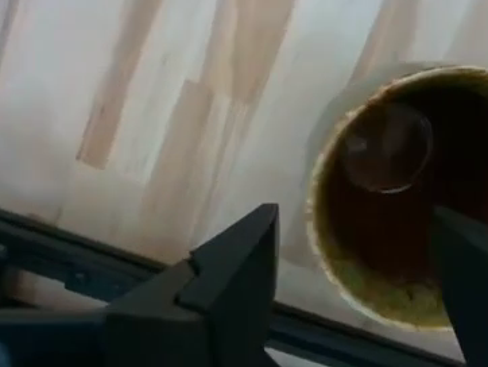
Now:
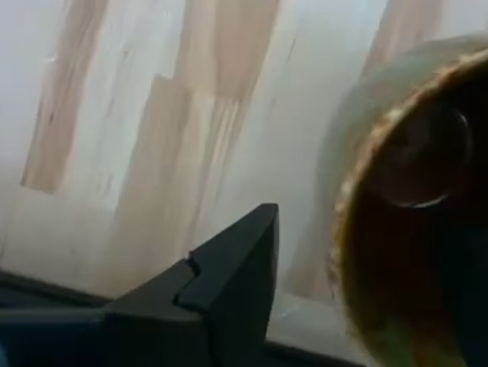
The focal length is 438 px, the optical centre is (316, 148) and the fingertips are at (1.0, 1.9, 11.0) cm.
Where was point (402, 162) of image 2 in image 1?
[376, 155]
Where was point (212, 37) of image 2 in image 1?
[231, 51]
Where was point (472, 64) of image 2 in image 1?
[400, 84]
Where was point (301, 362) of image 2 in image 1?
[296, 317]
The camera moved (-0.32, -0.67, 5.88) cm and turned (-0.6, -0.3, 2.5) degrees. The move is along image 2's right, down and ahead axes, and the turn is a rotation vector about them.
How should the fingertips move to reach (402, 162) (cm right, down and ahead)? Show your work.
Same point in image 1: (376, 155)
Lens distortion: small
Without the rotation = (376, 155) rotated by (0.6, 0.3, -2.5) degrees = (378, 148)
Parallax in x = 378 − 402 = -24 px
Pixels from centre = 378 − 316 = 62 px
Depth = (focal length × move right − pixels from centre × move ahead) ÷ parallax = (438 × (-0.32) − 62 × 5.88) ÷ (-24) = (-140.16 − 364.56) ÷ (-24) = -504.72 ÷ (-24) = 21.0 cm
Right of the camera = (x − centre x) × depth ÷ focal length = (402 − 316) × 21.0 ÷ 438 = 4.1 cm
Down from the camera = (y − centre y) × depth ÷ focal length = (162 − 148) × 21.0 ÷ 438 = 0.7 cm
From the fingertips = (right, down, depth) − fingertips = (4.1, 0.7, 21.0) − (1.0, 1.9, 11.0) = (3.1, -1.2, 10.0) cm
Between the fingers? no
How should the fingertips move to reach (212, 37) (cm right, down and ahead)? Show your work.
Same point in image 1: (231, 51)
Lens distortion: small
Without the rotation = (231, 51) rotated by (0.6, 0.3, -2.5) degrees = (229, 50)
Parallax in x = 229 − 212 = 17 px
Pixels from centre = 229 − 316 = -87 px
Depth = (focal length × move right − pixels from centre × move ahead) ÷ parallax = (438 × (-0.32) − (-87) × 5.88) ÷ 17 = (-140.16 − (-511.56)) ÷ 17 = 371.4 ÷ 17 = 21.8 cm
Right of the camera = (x − centre x) × depth ÷ focal length = (212 − 316) × 21.8 ÷ 438 = -5.2 cm
Down from the camera = (y − centre y) × depth ÷ focal length = (37 − 148) × 21.8 ÷ 438 = -5.5 cm
From the fingertips = (right, down, depth) − fingertips = (-5.2, -5.5, 21.8) − (1.0, 1.9, 11.0) = (-6.2, -7.4, 10.8) cm
Between the fingers? no
